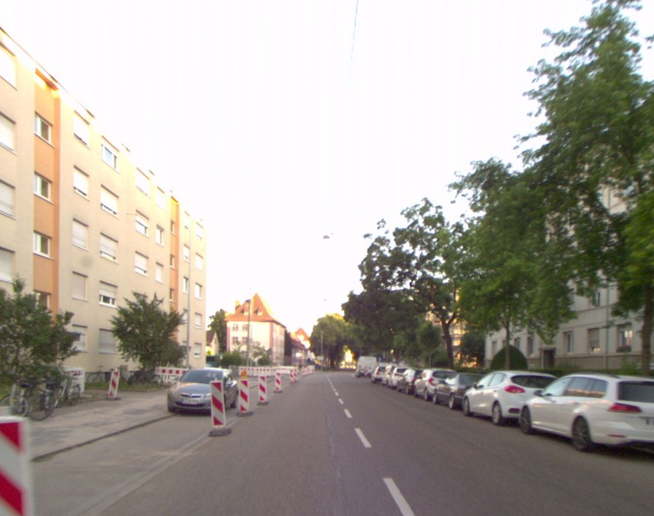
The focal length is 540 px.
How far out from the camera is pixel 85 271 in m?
29.2

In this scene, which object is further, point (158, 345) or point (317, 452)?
point (158, 345)

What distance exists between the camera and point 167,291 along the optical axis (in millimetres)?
41866

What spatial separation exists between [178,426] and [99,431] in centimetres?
247

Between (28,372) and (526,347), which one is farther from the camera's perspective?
(526,347)

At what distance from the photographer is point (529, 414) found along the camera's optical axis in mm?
11811

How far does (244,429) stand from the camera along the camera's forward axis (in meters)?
13.7

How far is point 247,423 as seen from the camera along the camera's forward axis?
50.2 ft

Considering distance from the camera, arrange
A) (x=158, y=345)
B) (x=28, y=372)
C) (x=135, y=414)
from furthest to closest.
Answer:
(x=158, y=345) > (x=28, y=372) > (x=135, y=414)

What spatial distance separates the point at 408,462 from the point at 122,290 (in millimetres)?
28730

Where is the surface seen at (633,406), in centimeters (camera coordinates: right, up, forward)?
(504, -245, 869)

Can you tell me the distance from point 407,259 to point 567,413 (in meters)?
28.3

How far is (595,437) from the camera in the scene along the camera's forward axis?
347 inches

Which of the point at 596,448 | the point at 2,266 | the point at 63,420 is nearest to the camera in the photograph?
the point at 596,448

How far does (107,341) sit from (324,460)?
1022 inches

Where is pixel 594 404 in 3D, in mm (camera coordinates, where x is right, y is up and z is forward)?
(4650, -2546, 9168)

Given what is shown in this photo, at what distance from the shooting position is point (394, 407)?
1964 centimetres

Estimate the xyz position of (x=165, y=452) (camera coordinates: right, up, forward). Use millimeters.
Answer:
(-3165, -3764, 9956)

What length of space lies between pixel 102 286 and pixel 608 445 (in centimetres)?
2880

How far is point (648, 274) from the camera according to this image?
48.1 feet

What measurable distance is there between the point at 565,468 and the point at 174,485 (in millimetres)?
6034

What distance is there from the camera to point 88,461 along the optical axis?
8.83 metres

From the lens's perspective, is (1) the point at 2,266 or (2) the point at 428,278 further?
(2) the point at 428,278
